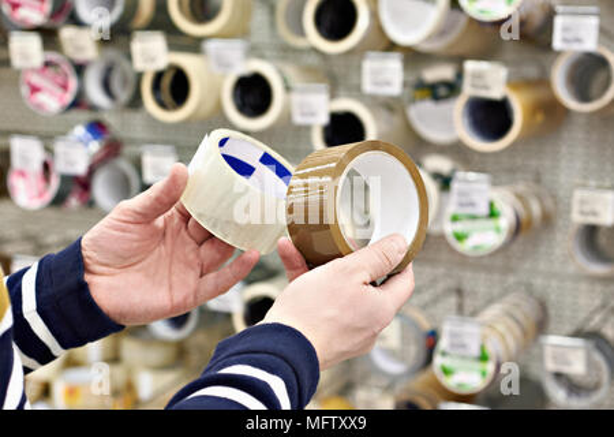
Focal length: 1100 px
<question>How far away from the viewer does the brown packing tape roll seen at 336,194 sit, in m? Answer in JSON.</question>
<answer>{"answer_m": 0.796}</answer>
